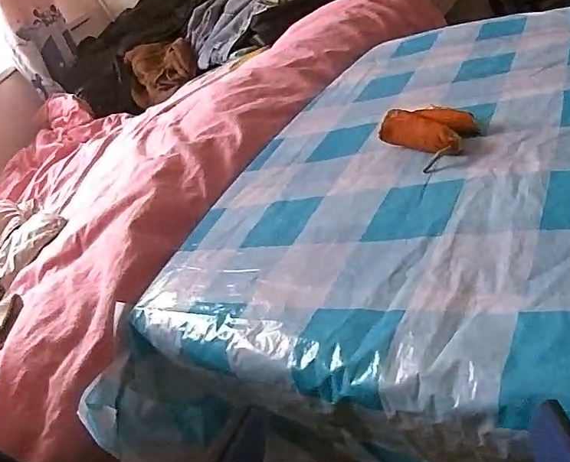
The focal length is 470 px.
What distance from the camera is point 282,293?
284 millimetres

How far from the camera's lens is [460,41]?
1.590 ft

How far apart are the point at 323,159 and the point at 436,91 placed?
0.402 ft

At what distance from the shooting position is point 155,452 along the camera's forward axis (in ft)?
1.069

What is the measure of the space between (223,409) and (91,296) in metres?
0.166

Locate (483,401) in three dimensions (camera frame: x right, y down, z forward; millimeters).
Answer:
(74, 65, 160)

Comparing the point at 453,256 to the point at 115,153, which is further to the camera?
the point at 115,153

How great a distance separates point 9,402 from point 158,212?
0.750 ft

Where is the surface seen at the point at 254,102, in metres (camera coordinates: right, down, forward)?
(-0.042, -0.159, 0.572)

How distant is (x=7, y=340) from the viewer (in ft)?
1.345

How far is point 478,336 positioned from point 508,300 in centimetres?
2.3

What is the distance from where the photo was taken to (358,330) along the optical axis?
224mm

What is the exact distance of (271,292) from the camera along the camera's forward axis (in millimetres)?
290

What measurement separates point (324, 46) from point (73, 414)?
0.557 m

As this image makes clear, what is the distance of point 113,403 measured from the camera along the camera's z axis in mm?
337

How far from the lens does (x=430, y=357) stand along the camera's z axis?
0.616 ft

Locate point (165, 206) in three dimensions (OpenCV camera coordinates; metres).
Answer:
(-0.120, -0.026, 0.459)

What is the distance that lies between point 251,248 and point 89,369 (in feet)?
0.561

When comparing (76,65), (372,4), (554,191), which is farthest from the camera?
(76,65)

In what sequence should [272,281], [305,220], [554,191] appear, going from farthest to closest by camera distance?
[305,220] > [272,281] > [554,191]

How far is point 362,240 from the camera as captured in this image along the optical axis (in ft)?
0.933

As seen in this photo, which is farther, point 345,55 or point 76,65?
point 76,65
